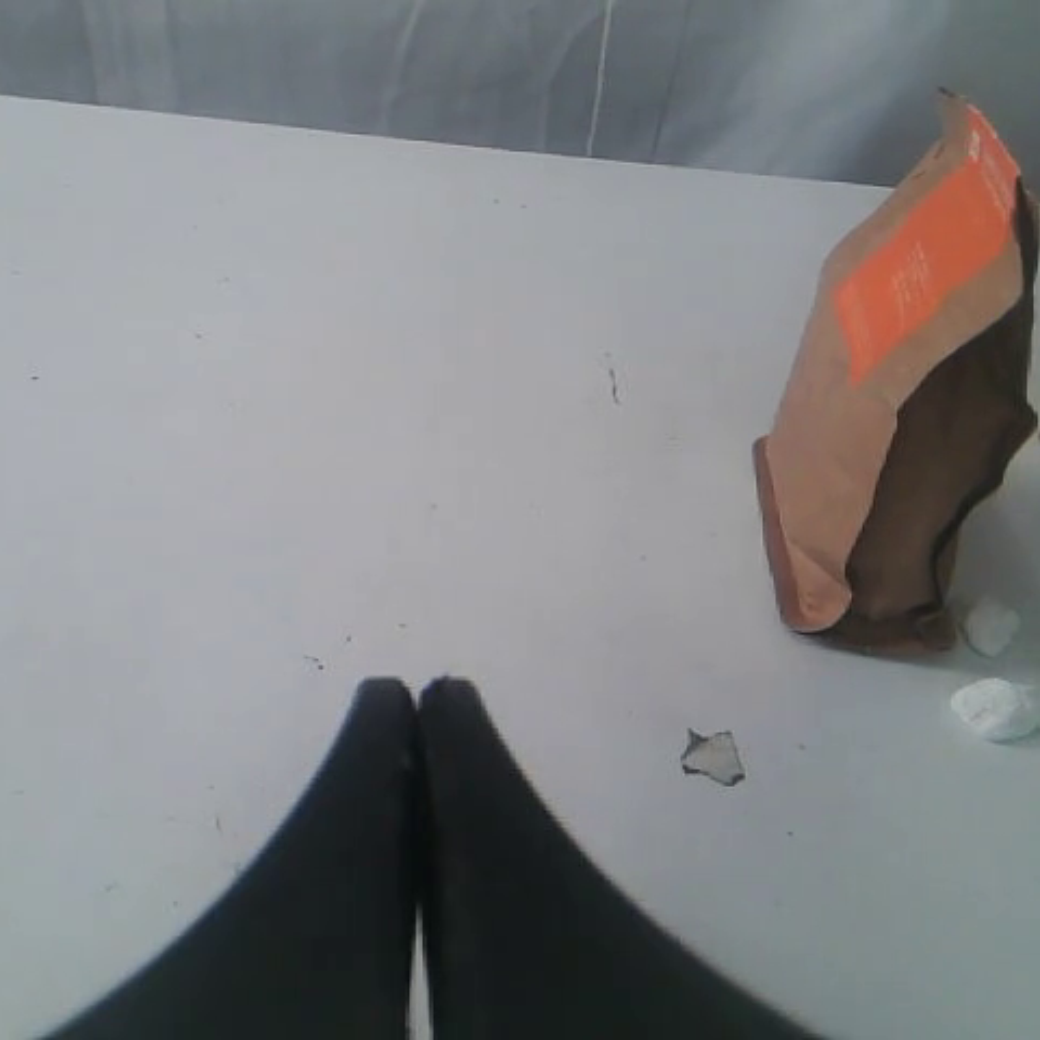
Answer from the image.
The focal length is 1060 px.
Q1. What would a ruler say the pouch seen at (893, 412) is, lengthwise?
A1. 7 in.

